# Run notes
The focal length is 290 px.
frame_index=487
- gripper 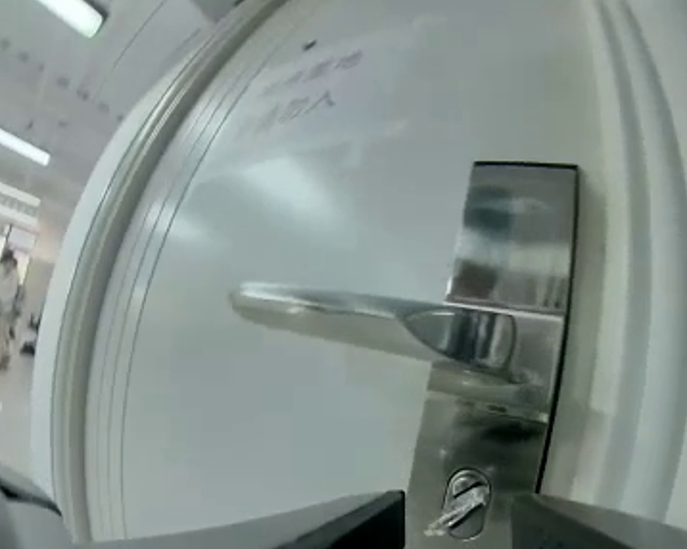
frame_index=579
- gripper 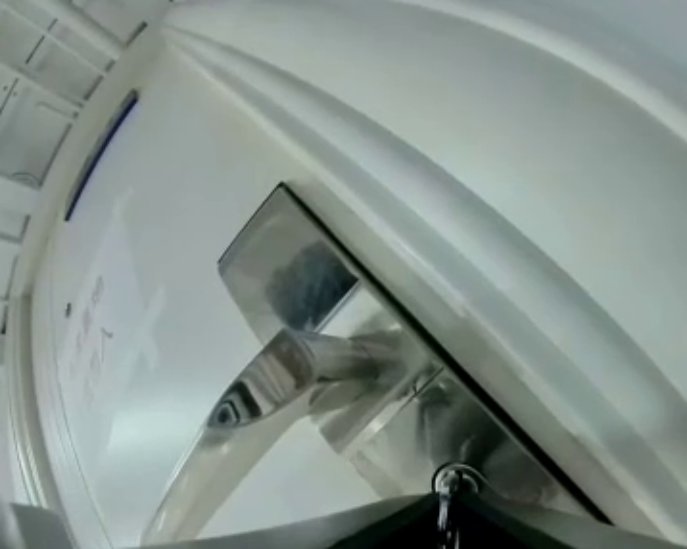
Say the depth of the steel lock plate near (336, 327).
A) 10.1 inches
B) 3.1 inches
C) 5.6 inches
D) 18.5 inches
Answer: C) 5.6 inches
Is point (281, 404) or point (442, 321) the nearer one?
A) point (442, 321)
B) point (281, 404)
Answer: B) point (281, 404)
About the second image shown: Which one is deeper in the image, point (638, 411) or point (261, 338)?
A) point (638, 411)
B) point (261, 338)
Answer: B) point (261, 338)
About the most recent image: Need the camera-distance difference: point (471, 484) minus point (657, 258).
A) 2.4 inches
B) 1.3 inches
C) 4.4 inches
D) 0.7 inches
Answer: B) 1.3 inches
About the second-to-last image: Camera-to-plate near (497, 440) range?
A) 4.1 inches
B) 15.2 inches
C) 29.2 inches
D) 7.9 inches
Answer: A) 4.1 inches
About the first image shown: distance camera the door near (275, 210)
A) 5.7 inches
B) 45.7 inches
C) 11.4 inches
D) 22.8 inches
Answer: C) 11.4 inches
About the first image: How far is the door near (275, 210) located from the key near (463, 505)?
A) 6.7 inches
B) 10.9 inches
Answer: B) 10.9 inches
